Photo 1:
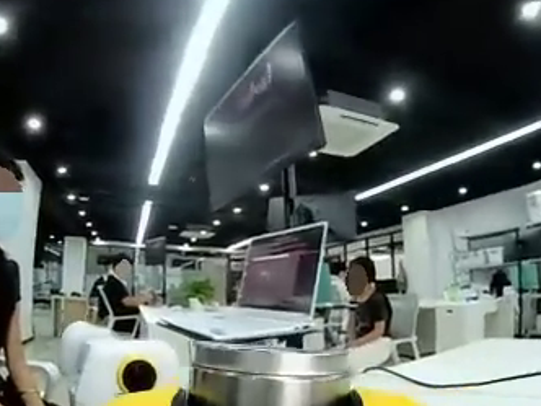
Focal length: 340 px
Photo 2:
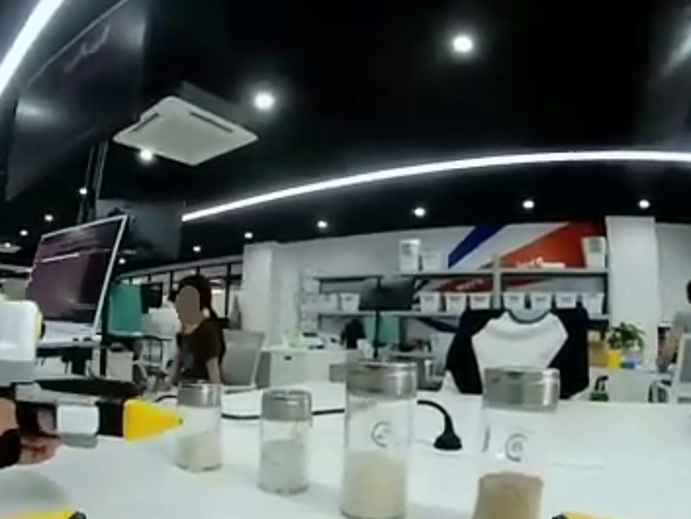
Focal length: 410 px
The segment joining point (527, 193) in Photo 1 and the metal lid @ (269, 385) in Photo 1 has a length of 5.9 metres.
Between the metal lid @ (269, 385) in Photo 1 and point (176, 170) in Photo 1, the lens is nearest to the metal lid @ (269, 385) in Photo 1.
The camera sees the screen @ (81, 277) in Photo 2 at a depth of 0.7 metres.
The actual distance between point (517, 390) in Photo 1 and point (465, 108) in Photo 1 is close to 3.7 metres.
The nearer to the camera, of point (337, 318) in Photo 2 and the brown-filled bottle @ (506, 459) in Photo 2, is the brown-filled bottle @ (506, 459) in Photo 2.
